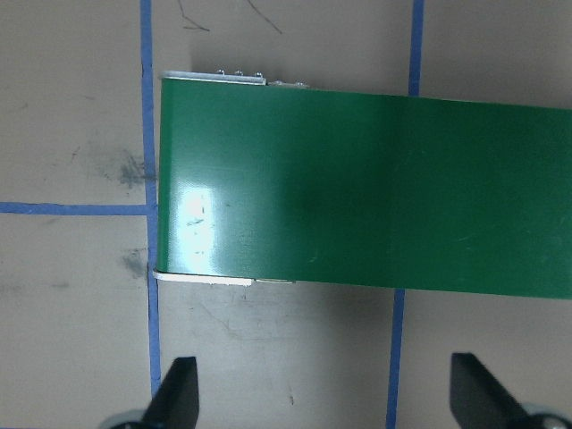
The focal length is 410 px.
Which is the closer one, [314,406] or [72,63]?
[72,63]

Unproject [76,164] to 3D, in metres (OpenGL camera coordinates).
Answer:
(-0.201, 0.046, -0.388)

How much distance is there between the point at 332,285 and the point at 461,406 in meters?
0.270

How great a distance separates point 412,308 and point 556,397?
0.183m

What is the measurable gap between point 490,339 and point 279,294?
0.714 feet

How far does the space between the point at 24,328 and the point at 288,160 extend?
1.048 feet

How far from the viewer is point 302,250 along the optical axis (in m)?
0.327

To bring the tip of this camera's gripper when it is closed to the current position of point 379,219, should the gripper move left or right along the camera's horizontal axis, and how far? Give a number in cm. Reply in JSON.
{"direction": "right", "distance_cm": 5.9}

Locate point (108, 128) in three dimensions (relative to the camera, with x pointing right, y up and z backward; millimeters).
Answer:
(-168, 79, -384)

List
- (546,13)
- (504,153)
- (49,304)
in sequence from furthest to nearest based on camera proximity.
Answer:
(49,304) → (546,13) → (504,153)

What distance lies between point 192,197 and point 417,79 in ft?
0.750

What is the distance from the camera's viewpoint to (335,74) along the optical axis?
0.377m

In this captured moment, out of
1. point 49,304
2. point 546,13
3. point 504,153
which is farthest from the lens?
point 49,304

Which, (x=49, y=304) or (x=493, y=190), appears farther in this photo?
(x=49, y=304)

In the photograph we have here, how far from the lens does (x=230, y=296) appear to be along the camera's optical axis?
40.7cm

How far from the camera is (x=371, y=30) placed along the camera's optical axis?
0.372 metres

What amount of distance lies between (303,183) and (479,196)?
139mm

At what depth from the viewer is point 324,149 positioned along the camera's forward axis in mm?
319

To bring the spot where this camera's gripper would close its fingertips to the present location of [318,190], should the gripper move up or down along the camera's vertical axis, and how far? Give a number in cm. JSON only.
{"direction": "up", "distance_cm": 7.6}

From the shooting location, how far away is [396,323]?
41.2 centimetres

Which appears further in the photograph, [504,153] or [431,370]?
[431,370]

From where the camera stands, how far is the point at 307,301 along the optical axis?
1.340 ft

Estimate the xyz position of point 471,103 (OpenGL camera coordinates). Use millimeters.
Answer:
(139, 85, -315)

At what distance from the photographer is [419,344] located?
0.416 meters

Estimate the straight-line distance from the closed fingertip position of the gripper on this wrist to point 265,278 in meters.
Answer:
0.171

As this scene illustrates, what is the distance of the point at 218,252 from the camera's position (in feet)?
1.073

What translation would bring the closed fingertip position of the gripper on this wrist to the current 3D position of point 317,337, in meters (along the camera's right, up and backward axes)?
(0.016, -0.065, -0.254)
